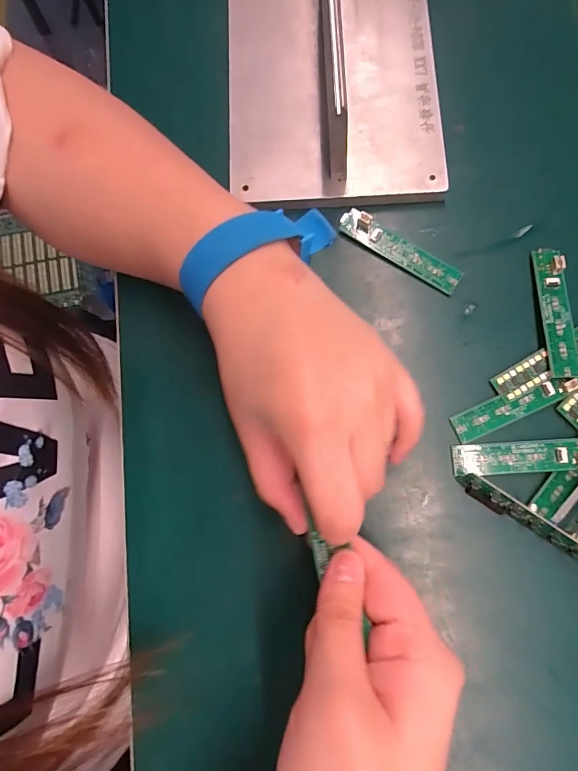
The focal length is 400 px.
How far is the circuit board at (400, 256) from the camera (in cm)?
25.4
